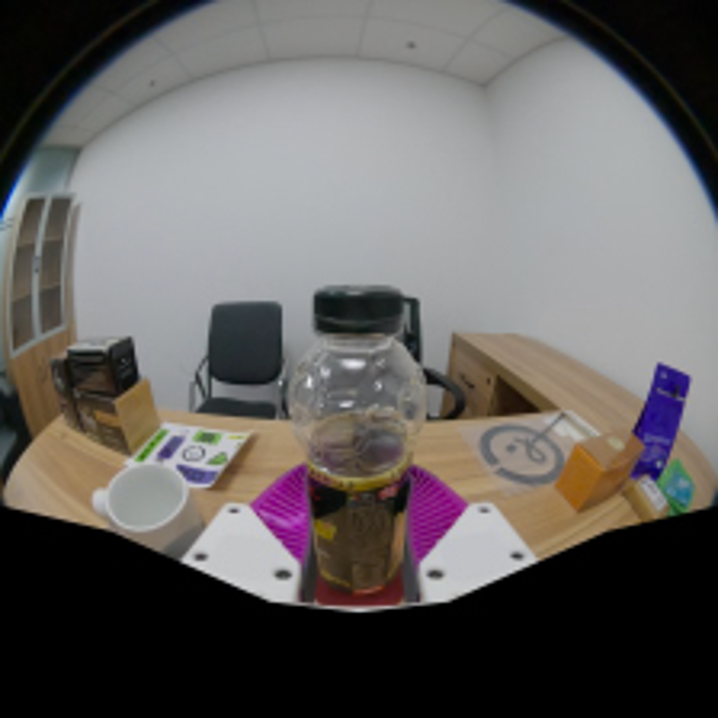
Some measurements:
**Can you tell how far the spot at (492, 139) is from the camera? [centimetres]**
123.3 cm, roughly.

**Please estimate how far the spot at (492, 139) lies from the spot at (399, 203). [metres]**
~0.889 m

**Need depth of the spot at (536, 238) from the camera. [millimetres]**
Its depth is about 1129 mm.

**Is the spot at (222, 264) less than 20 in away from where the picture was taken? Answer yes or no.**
no

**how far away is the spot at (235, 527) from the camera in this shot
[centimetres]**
That's 7.8 cm.

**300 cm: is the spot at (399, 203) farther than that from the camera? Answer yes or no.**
no

